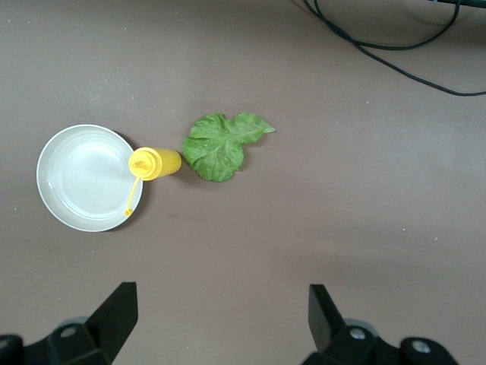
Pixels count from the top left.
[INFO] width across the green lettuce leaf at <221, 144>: 14.5cm.
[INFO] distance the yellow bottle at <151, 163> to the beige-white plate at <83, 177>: 23.6cm.
